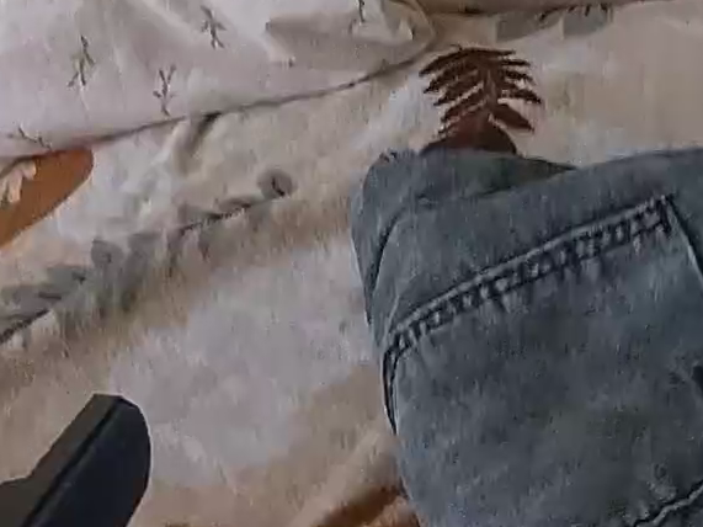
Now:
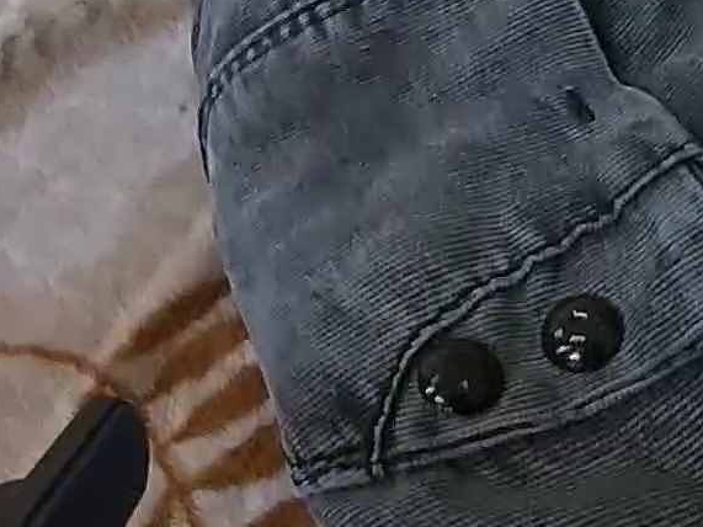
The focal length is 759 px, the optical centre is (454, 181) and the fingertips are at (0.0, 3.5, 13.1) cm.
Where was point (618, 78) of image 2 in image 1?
out of view
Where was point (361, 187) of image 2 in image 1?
[532, 443]
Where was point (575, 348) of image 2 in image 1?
out of view
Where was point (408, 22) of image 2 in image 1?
[570, 301]
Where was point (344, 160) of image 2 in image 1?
[517, 418]
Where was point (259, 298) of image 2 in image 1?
out of view
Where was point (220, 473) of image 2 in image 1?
out of view
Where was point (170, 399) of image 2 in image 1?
out of view
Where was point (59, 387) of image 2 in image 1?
out of view
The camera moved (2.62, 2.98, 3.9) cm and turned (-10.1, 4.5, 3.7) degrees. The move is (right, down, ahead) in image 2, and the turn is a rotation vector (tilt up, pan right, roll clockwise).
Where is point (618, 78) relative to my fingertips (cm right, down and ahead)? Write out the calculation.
Same point in image 1: out of view, so can't triangulate
Depth by eye: about 16.0 cm
Right of the camera = (x - centre x) * depth / focal length = (618 - 454) * 16.0 / 759 = 3.5 cm
Down from the camera = (y - centre y) * depth / focal length = (78 - 181) * 16.0 / 759 = -2.2 cm
Offset = (right, down, depth) - fingertips = (3.5, -2.2, 16.0) - (0.0, 3.5, 13.1) = (3.5, -5.7, 2.9) cm
Would closing now pinch that exact spot? no
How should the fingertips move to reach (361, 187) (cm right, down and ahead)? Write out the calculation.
Same point in image 1: (532, 443)
Lens distortion: small
With the camera's turn undone = (532, 443) rotated by (10.1, -4.5, -3.7) degrees = (482, 296)
Shift in x = 482 - 361 = 121 px
Pixels from centre = 482 - 454 = 28 px
Depth = (focal length * move right - pixels from centre * move ahead) / shift = (759 * 2.62 - 28 * 3.9) / 121 = (1988.58 - 109.2) / 121 = 1879.38 / 121 = 15.5 cm
Right of the camera = (x - centre x) * depth / focal length = (361 - 454) * 15.5 / 759 = -1.9 cm
Down from the camera = (y - centre y) * depth / focal length = (187 - 181) * 15.5 / 759 = 0.1 cm
Offset = (right, down, depth) - fingertips = (-1.9, 0.1, 15.5) - (0.0, 3.5, 13.1) = (-1.9, -3.4, 2.4) cm
Would closing now pinch that exact spot? no
